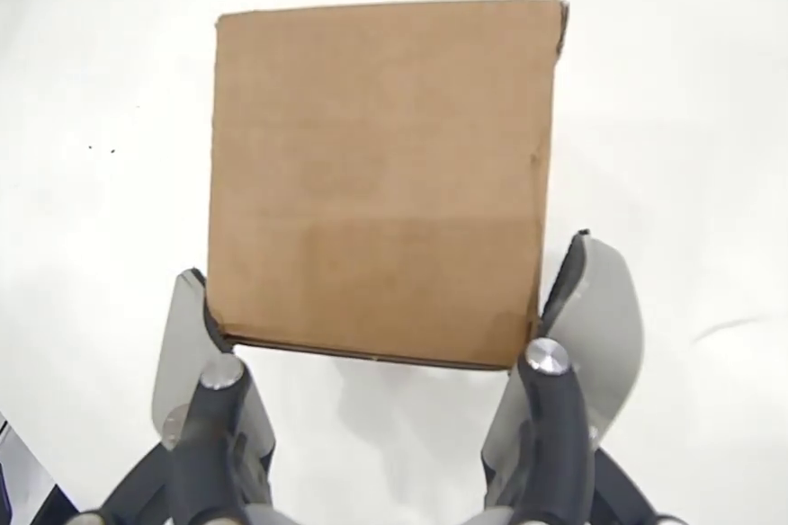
How wide is the brown cardboard carton seen at (381,141) from the gripper's point of view? Round it. 8 cm
The brown cardboard carton seen at (381,141) is how far from the camera? Round it. 9 cm
